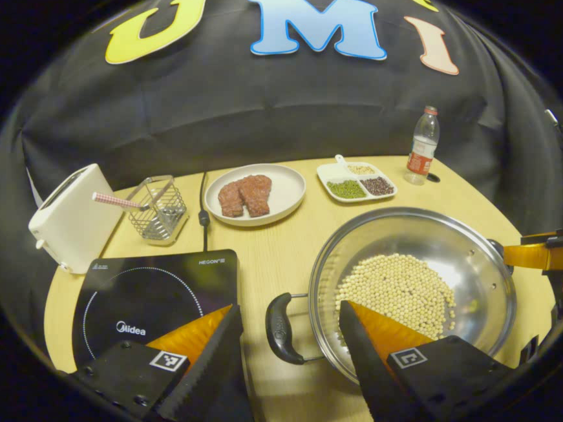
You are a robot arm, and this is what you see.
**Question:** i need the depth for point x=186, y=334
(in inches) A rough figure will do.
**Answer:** 4 in

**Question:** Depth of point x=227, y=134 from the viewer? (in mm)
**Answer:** 505 mm

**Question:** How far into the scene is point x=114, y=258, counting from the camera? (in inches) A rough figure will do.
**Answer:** 10 in

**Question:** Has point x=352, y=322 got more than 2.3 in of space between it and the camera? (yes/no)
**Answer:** yes

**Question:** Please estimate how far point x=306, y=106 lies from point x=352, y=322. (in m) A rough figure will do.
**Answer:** 0.53 m

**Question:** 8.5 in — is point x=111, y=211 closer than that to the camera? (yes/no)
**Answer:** no

